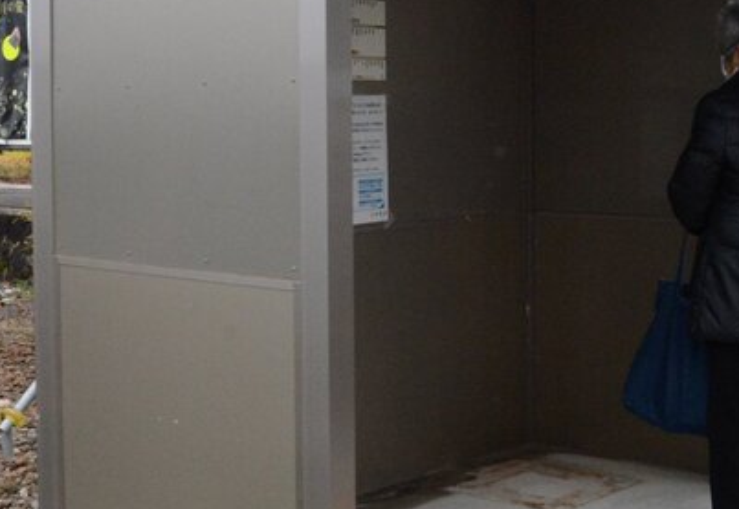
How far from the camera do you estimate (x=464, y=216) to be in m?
5.27

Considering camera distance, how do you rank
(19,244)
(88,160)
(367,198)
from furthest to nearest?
1. (19,244)
2. (367,198)
3. (88,160)

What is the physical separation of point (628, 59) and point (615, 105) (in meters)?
0.19

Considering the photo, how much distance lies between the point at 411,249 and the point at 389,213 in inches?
7.5

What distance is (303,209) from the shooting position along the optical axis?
3205 mm

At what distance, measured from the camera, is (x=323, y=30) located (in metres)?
3.10

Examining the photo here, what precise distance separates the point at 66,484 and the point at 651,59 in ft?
8.81

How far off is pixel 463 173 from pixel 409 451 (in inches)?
43.2

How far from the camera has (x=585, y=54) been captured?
17.3 feet

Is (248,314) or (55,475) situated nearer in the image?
(248,314)

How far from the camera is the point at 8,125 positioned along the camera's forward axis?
8.39 metres

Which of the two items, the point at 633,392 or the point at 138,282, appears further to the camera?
the point at 633,392

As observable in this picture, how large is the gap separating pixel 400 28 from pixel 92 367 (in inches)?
72.5

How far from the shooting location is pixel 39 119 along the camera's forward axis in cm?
395

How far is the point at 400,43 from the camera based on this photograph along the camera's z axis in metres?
4.95

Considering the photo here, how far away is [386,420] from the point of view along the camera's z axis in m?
5.07

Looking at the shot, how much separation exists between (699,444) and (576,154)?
1.22 meters

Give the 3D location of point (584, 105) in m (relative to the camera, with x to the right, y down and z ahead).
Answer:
(0.86, -0.60, 5.30)

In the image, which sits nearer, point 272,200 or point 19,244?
point 272,200

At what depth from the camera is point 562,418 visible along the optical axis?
18.1 ft

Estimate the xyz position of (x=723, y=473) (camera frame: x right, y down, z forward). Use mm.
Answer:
(1078, 664, 4091)

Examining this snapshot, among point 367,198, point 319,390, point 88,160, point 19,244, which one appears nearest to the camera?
point 319,390

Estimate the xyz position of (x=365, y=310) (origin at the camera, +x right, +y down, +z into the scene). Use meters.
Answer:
(-0.01, 0.20, 4.93)
